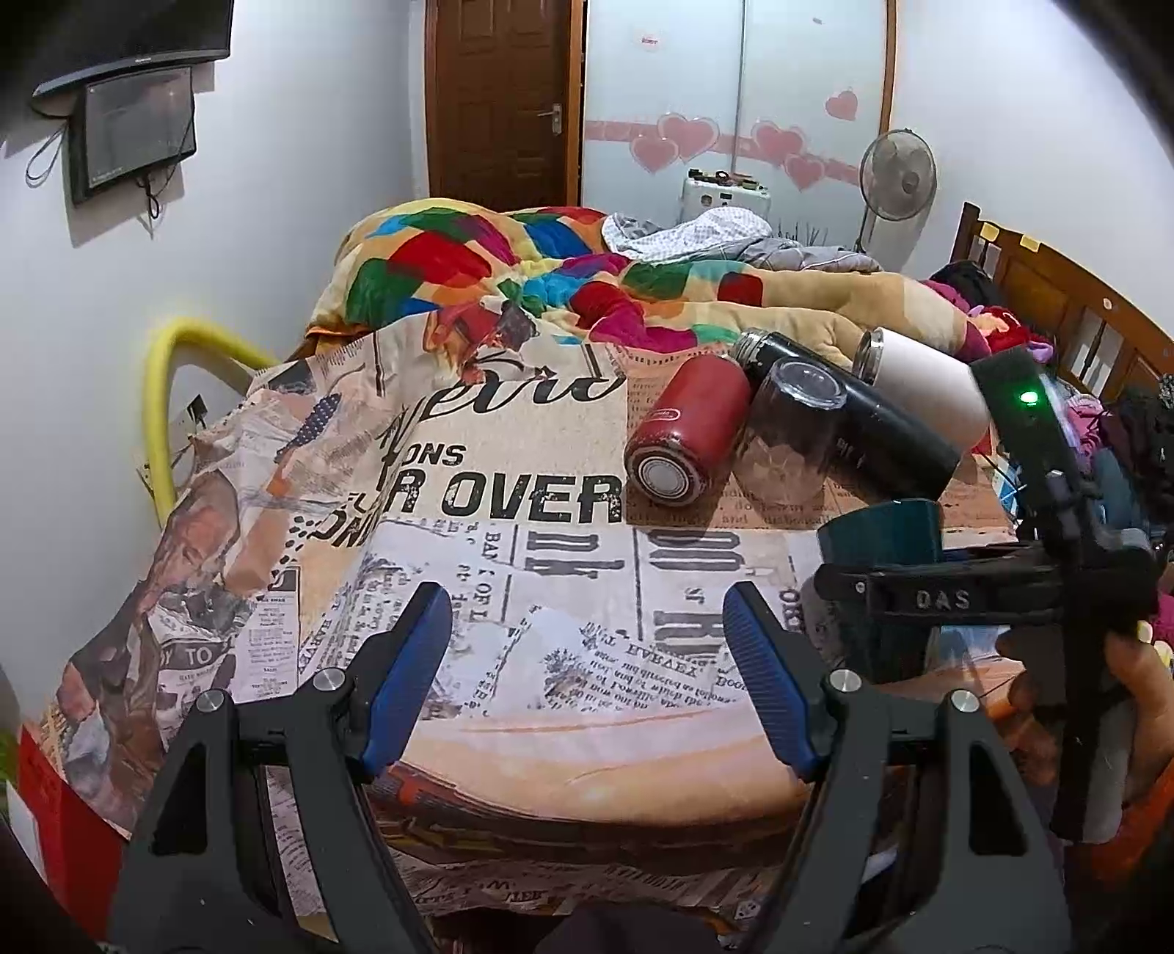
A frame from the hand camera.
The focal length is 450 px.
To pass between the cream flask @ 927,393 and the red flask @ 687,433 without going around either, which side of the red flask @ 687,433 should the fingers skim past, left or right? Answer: Right
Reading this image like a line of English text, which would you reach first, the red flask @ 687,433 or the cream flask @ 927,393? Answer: The red flask
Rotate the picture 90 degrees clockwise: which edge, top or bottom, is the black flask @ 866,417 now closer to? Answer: Bottom
